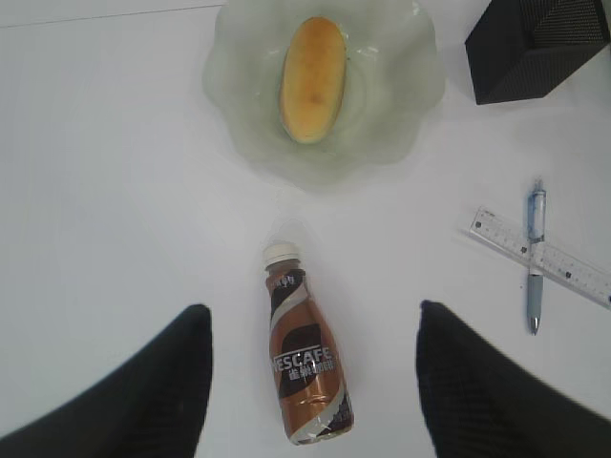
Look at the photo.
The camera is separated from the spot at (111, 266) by 45 cm.
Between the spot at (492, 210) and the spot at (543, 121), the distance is 11 cm.
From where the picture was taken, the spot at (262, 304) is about 44 cm away.
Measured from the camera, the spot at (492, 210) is 47 cm away.
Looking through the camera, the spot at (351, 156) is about 46 cm away.
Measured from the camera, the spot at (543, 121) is 48 cm away.
